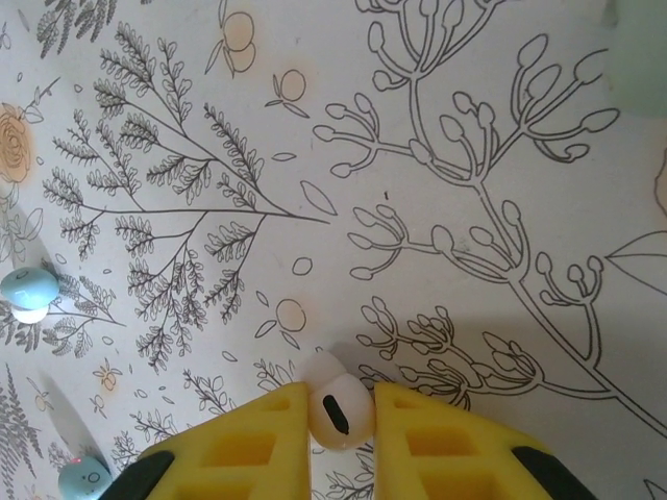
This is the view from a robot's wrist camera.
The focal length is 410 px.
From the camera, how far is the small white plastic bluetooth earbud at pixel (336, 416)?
0.087 meters.
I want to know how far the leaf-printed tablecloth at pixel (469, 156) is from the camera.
0.075 meters.
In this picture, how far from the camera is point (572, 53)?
0.065 meters.
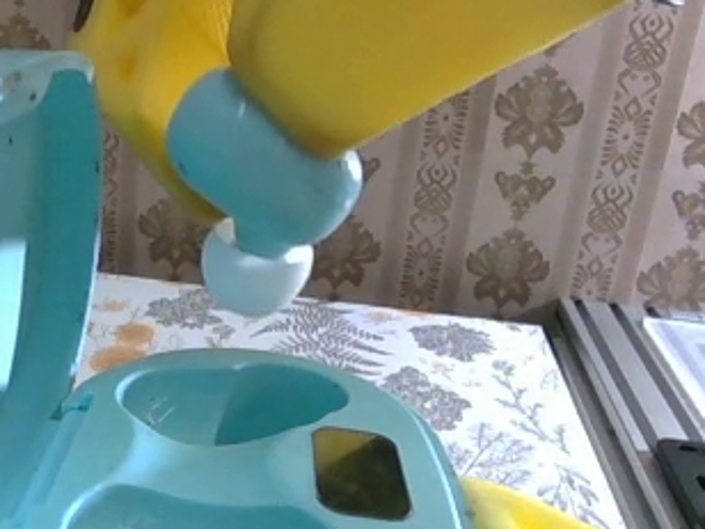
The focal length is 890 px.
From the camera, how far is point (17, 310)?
0.089 meters.
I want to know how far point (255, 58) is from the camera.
0.082 meters.
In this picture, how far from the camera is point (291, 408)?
0.100 meters.
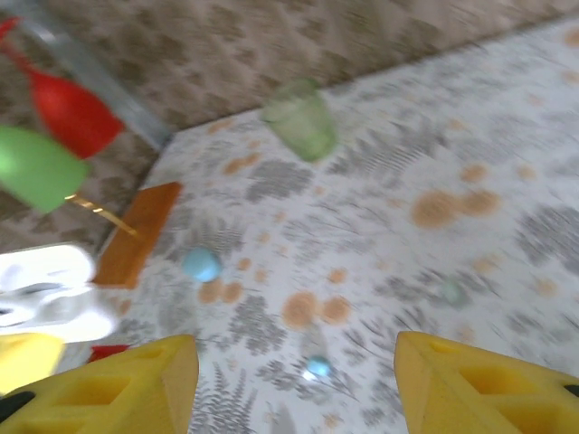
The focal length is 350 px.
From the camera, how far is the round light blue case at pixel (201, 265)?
0.462 meters.
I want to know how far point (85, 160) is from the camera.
0.764 meters.
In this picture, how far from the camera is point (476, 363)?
0.072 meters.
